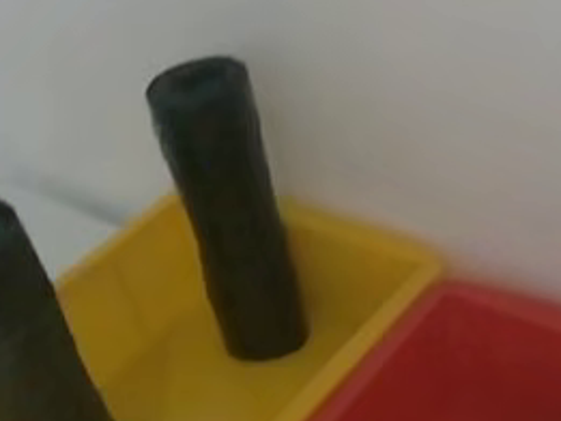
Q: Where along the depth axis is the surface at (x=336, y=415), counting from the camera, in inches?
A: ~13.5 inches
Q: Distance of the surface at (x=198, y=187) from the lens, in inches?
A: ~16.3 inches
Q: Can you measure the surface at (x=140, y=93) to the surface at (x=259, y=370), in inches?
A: ~7.0 inches
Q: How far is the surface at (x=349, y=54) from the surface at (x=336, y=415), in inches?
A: ~6.5 inches
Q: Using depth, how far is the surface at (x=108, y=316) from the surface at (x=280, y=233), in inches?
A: ~4.5 inches
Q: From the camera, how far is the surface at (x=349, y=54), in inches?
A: ~15.7 inches
